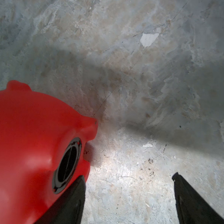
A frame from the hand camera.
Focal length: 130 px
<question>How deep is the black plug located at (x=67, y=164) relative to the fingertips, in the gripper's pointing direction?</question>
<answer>Around 1.5 cm forward.</answer>
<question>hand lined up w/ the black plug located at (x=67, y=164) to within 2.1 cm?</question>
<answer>no</answer>
